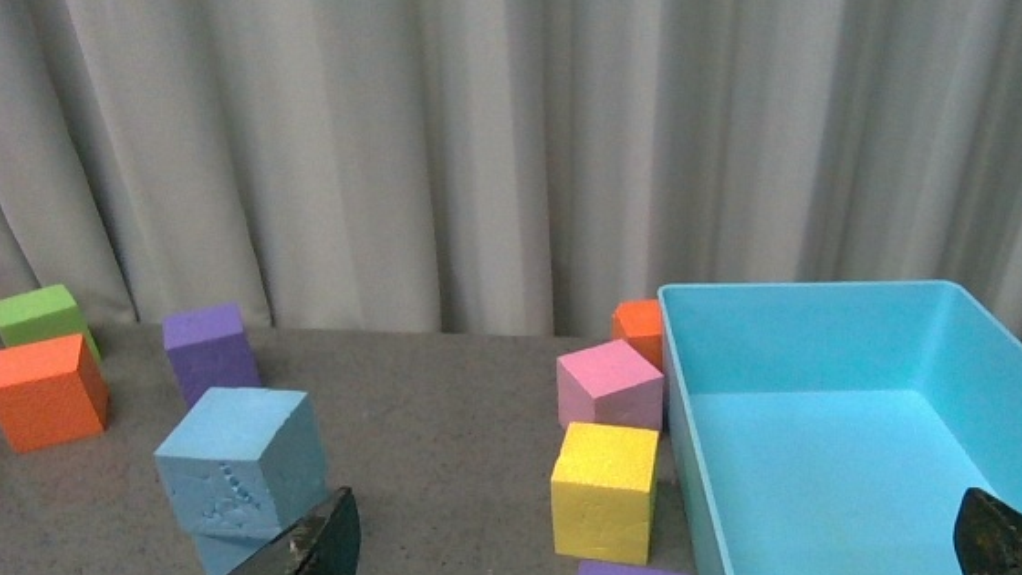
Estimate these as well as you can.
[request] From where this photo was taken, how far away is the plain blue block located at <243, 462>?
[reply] 370 millimeters
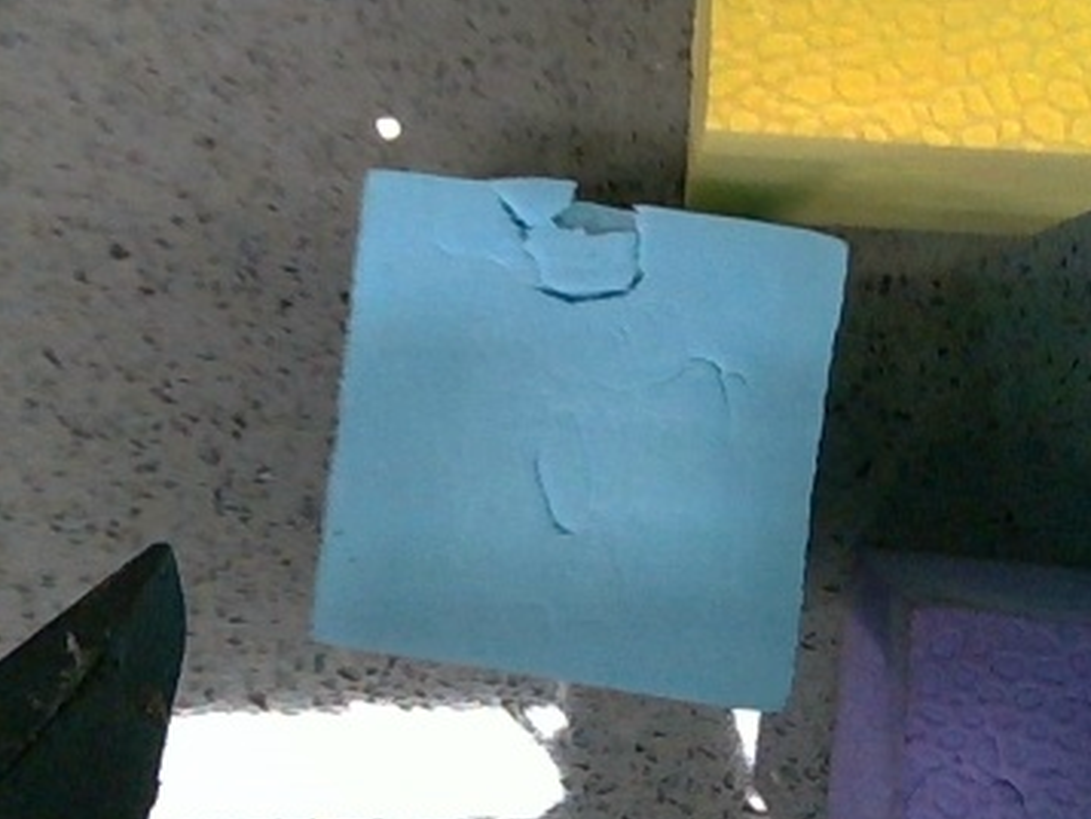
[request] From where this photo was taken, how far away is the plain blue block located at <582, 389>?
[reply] 140 millimeters
